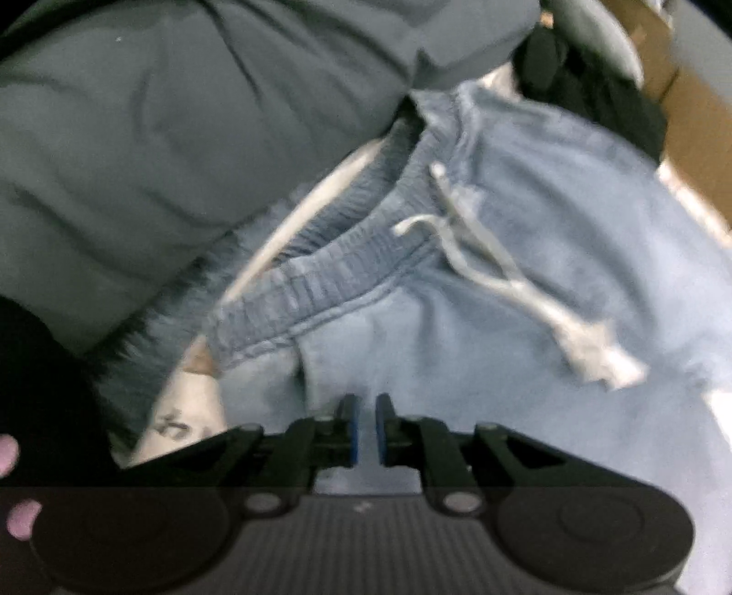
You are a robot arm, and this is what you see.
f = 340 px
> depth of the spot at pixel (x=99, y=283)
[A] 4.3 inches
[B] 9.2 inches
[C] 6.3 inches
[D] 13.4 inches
C
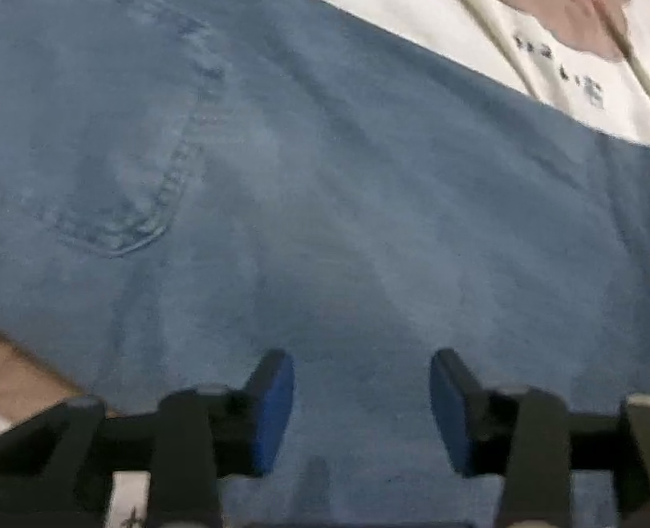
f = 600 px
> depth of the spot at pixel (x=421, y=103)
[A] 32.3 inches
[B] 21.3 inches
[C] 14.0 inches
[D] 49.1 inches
C
